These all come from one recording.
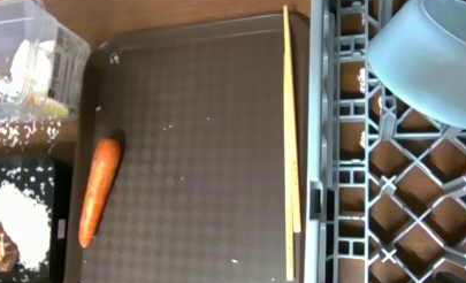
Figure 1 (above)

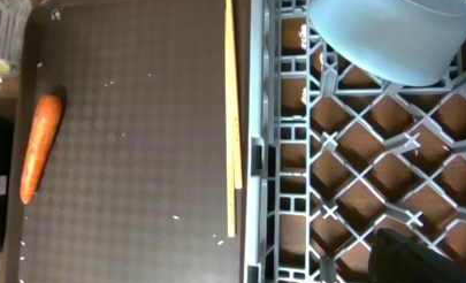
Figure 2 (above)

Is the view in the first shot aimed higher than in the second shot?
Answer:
yes
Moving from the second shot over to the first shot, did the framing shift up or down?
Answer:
up
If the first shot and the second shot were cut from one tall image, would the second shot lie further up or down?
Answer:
down
